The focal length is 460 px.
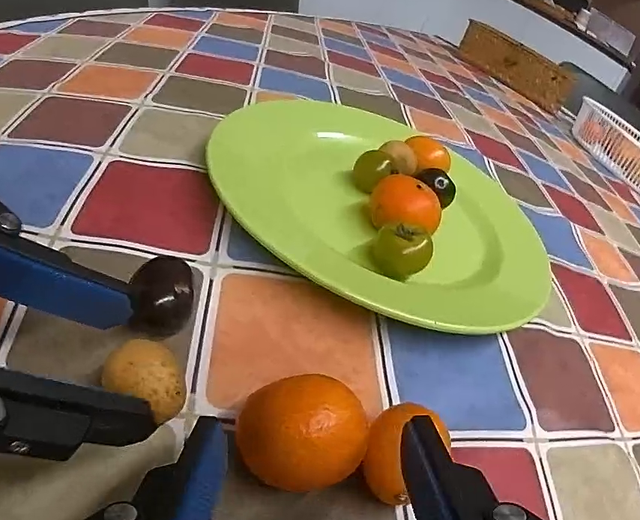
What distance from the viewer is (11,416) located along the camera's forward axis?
7.8 centimetres

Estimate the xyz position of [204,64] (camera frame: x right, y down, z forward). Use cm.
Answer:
(-10.5, -18.2, 39.1)

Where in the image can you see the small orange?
(393,450)

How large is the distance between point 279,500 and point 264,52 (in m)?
0.46

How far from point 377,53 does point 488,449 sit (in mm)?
612

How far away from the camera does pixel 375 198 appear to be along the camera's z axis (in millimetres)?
245

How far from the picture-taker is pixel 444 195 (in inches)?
11.32

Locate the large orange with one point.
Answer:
[301,431]

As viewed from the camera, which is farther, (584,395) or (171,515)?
(584,395)

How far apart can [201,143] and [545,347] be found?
23.9cm

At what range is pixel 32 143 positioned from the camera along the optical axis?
0.750 ft

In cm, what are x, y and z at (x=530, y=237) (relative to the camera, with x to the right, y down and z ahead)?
(14.1, -1.7, 28.8)

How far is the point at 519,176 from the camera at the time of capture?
436mm

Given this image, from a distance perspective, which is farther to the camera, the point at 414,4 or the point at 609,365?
the point at 414,4

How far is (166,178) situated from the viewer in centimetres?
23.9

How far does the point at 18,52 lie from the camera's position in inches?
12.91

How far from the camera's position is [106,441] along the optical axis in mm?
105

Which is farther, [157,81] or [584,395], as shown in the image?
[157,81]

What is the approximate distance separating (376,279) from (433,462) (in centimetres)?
12.2
